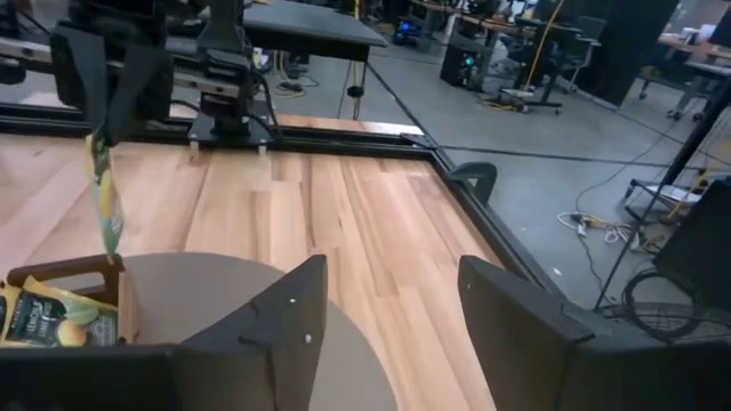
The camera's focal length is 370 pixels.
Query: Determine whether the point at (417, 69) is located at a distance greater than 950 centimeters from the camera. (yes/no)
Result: no
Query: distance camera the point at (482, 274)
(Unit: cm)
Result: 9.1 centimeters
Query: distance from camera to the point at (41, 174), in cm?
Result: 47.5 centimeters
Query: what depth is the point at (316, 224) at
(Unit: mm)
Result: 486 millimeters
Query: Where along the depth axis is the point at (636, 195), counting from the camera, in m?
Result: 2.773 meters
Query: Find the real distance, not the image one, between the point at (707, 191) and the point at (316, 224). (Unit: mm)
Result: 2144 millimeters
